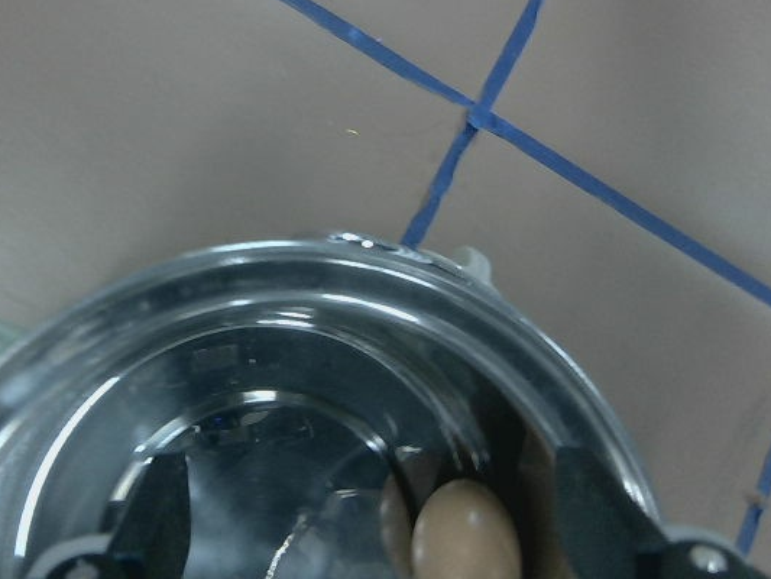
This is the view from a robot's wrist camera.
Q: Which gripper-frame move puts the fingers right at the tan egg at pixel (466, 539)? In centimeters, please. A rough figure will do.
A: right: 5 cm / down: 7 cm / forward: 9 cm
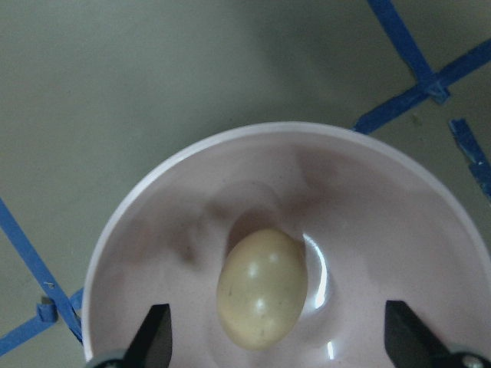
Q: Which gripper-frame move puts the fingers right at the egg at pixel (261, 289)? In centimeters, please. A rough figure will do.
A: left: 1 cm / up: 1 cm / back: 0 cm
